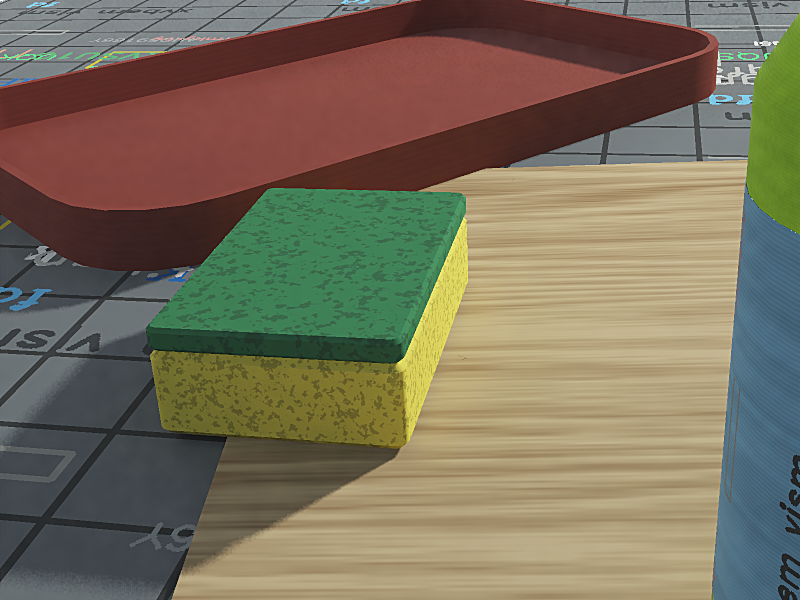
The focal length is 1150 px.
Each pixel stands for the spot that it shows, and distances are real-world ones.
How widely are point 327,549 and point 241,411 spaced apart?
0.154 feet

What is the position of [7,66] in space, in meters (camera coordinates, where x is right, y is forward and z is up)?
(-0.214, 0.626, 0.127)

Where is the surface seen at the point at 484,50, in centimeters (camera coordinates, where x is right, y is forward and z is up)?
(4.3, 59.0, 12.8)

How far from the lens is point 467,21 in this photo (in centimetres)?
63.7

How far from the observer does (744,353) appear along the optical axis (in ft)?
0.530

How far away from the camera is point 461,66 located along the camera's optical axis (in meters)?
0.563

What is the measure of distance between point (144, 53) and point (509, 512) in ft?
1.538

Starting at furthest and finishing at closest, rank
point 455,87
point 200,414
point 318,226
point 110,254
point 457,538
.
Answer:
point 455,87 > point 110,254 > point 318,226 > point 200,414 > point 457,538

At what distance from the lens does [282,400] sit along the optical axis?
0.850 ft

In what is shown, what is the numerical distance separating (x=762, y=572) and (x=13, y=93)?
42.4 cm

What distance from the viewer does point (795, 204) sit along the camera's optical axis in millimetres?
143

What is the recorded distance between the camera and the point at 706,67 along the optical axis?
496 mm

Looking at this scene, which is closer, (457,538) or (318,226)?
(457,538)

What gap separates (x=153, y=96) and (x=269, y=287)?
0.295 metres

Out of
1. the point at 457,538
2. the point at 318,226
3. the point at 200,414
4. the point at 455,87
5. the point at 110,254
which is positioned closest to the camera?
the point at 457,538

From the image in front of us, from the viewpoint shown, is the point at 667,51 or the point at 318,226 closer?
the point at 318,226

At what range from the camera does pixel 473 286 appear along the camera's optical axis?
13.27 inches

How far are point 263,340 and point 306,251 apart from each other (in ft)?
0.152

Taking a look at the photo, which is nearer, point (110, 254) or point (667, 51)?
point (110, 254)

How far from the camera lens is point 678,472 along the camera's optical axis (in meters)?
0.247

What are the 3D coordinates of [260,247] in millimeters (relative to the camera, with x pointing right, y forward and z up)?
(-36, 298, 14)

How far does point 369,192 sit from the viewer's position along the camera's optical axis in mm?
331

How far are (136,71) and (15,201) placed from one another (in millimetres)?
156
